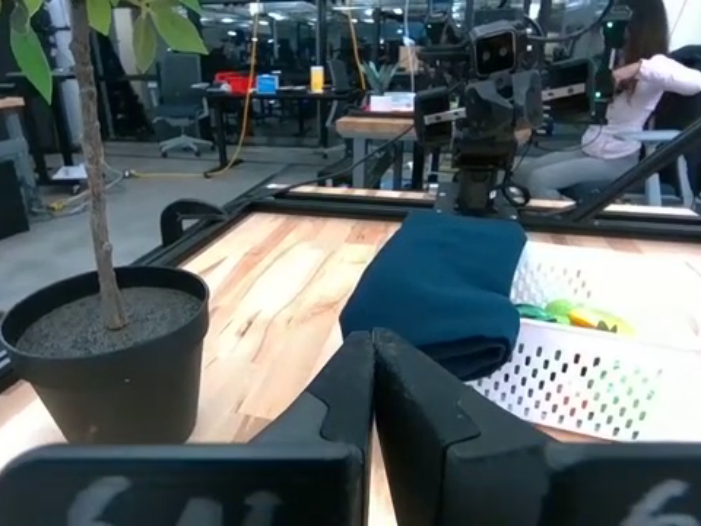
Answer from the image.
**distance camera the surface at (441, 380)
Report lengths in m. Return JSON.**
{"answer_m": 0.079}

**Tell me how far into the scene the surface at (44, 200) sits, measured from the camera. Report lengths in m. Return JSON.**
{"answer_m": 3.618}

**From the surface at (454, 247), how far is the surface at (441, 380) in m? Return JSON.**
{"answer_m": 0.311}

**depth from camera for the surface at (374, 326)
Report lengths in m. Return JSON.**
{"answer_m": 0.329}

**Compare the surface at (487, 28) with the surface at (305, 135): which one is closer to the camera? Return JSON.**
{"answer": "surface at (487, 28)"}

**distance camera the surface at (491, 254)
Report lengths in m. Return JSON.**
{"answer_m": 0.374}

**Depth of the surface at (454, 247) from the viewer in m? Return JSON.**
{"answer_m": 0.381}

